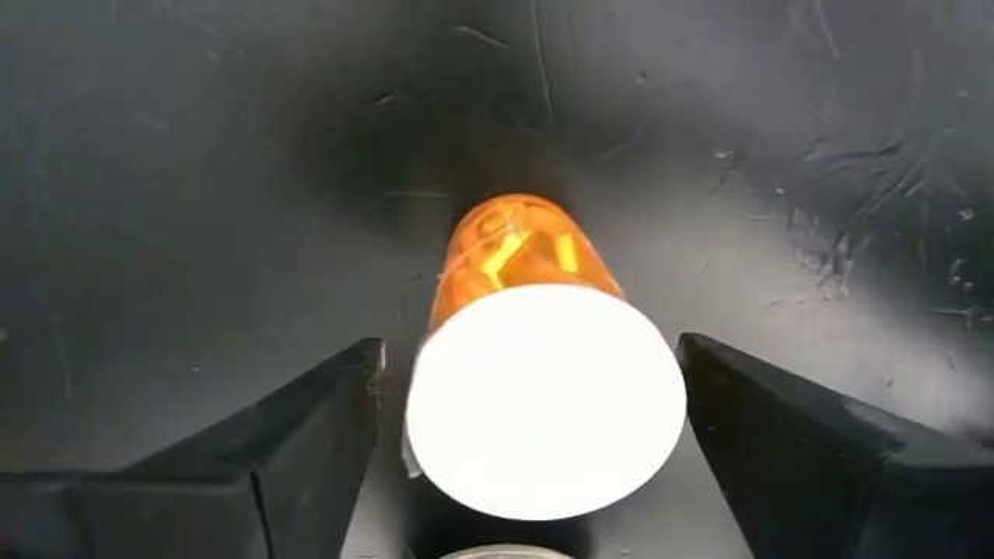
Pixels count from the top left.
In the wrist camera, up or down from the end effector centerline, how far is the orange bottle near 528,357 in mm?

14 millimetres up

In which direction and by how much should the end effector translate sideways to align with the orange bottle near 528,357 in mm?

5 millimetres to the left

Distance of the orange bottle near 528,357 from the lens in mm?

84 millimetres

